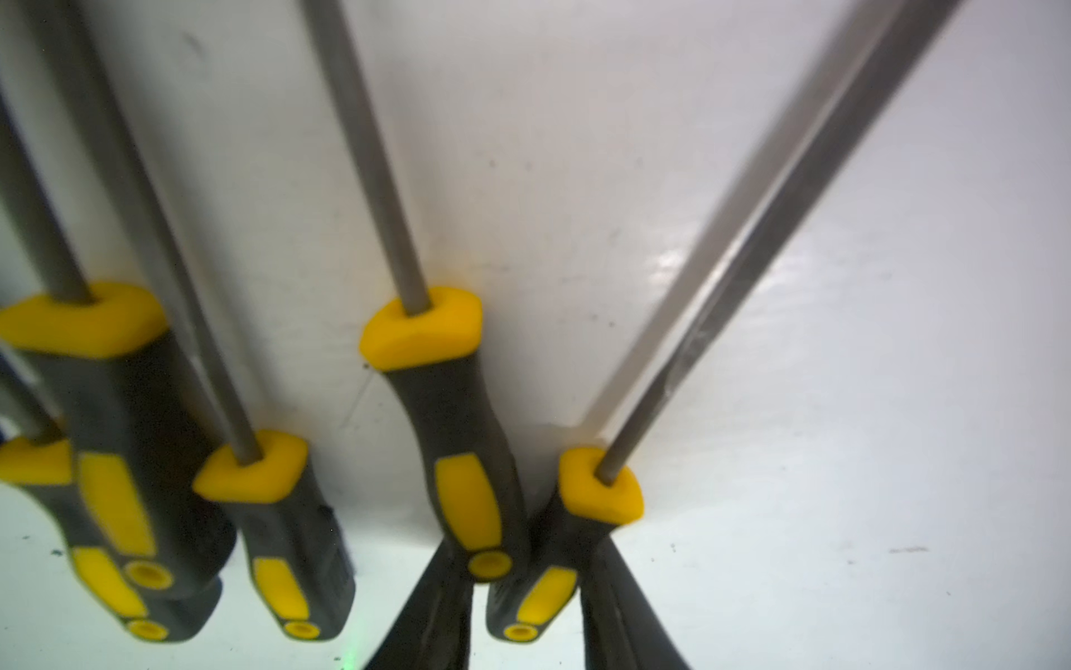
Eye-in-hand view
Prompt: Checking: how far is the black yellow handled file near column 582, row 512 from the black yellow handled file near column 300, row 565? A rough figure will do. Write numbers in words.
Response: Six centimetres

